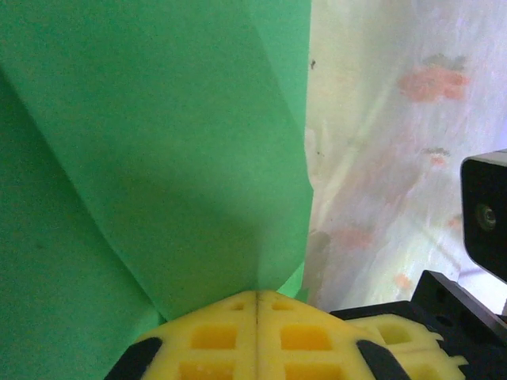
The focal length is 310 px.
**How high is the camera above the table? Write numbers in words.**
fifty-four millimetres

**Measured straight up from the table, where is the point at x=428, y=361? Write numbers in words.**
forty-four millimetres

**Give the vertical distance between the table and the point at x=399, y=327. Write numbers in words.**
thirty-one millimetres

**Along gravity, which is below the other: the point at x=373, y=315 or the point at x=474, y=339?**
the point at x=373, y=315

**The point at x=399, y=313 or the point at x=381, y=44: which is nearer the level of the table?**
the point at x=381, y=44

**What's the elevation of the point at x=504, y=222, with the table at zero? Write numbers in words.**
fifty millimetres

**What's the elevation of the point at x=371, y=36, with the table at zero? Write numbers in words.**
zero millimetres

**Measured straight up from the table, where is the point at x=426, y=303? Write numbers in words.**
thirty-two millimetres

